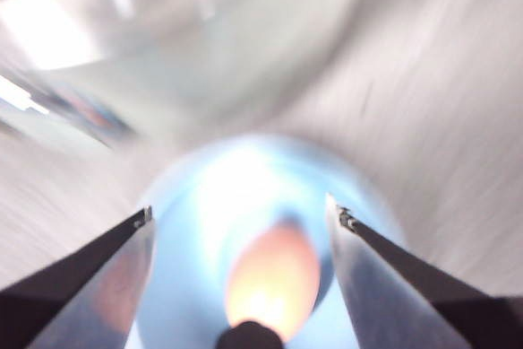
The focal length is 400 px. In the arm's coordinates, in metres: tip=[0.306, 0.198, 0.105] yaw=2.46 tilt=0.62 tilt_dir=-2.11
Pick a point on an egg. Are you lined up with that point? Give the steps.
Egg: pixel (272, 279)
Going straight down, the gripper lands at: (254, 223)
Offset right in the image ~ 0.010 m
Offset up in the image ~ -0.024 m
Image right, in the arm's axes = (cos(yaw), sin(yaw)) = (cos(2.46), sin(2.46)) = (-0.777, 0.630)
Image up, in the arm's axes = (-sin(yaw), cos(yaw)) = (-0.630, -0.777)
Move = offset right * image right + offset up * image up = 0.010 * (-0.777, 0.630) + (-0.024) * (-0.630, -0.777) = (0.007, 0.025) m
Goal = tip + move = (0.306, 0.198) + (0.007, 0.025) = (0.313, 0.223) m
Distance to move = sqrt(0.007**2 + 0.025**2) = 0.026 m
Lined up (within 0.02 m)? 0.026 >= 0.02, so no
